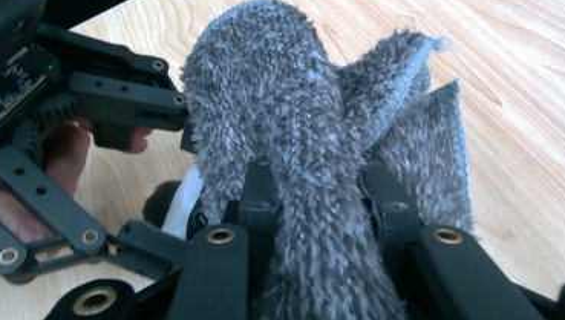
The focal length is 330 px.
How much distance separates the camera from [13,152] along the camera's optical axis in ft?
0.377

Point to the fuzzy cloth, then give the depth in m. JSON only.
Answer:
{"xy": [300, 133], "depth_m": 0.087}

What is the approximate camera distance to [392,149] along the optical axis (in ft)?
0.382

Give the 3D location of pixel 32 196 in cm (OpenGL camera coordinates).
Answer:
(-8.3, -1.2, -11.1)

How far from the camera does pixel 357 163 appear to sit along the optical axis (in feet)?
0.295

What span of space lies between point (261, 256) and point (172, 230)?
8.7 cm

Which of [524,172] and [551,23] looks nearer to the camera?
[524,172]

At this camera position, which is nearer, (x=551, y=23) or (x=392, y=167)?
(x=392, y=167)

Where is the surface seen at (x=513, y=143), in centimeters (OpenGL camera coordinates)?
(15.3, 1.1, -21.6)

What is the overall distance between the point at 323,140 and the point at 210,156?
0.154ft

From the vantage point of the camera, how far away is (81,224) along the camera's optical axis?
113 mm

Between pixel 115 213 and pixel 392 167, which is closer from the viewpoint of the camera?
pixel 392 167

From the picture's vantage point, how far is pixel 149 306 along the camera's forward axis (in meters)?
0.063

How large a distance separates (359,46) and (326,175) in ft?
0.735

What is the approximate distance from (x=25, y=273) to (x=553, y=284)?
243 millimetres

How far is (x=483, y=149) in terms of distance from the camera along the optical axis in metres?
0.218

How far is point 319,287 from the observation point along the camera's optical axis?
0.219ft

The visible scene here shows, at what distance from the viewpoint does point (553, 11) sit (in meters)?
0.255
